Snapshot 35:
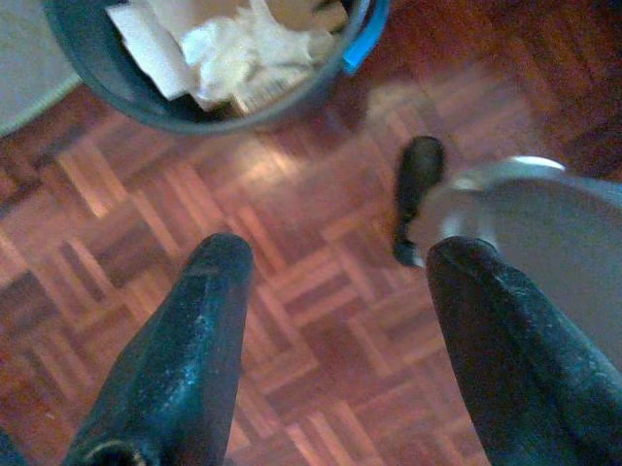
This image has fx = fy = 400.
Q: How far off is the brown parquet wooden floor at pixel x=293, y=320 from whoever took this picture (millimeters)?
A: 650
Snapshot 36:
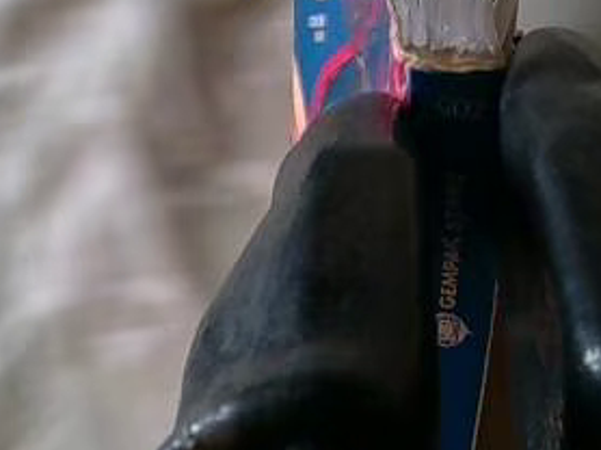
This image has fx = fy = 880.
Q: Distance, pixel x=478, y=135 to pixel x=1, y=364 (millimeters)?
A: 350
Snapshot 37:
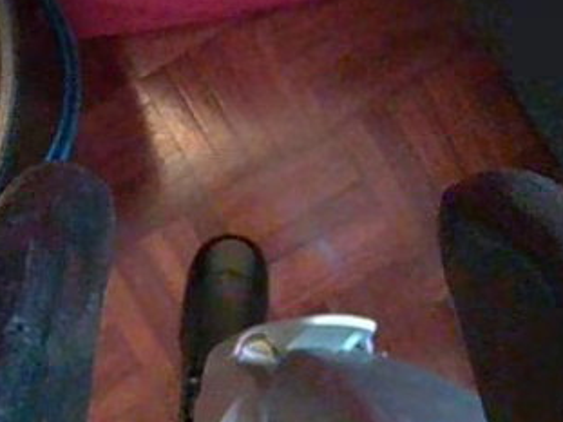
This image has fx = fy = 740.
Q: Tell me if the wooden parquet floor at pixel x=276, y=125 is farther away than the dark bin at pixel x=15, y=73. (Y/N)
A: Y
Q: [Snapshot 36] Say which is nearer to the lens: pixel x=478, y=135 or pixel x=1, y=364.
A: pixel x=478, y=135
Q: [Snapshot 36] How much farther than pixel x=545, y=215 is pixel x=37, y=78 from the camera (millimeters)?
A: 313
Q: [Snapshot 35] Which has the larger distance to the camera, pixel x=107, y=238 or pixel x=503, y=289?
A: pixel x=107, y=238
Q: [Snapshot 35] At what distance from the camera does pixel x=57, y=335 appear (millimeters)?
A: 683
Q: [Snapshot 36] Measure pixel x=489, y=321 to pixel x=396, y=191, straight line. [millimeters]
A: 28
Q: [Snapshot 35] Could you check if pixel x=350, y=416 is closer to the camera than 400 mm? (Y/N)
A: N
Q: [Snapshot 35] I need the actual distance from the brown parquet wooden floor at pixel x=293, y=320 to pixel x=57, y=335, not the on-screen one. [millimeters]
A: 418
